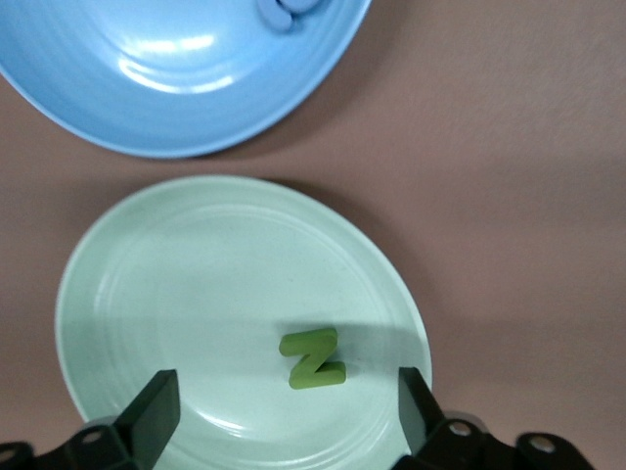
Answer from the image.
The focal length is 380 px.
(1) How far are the tips of the gripper jaws from the round mint-green plate at pixel (196, 264)? Use metres. No need to be exact. Use a full sentence.
Solution: The round mint-green plate at pixel (196, 264) lies roughly 0.08 meters from the fingertips.
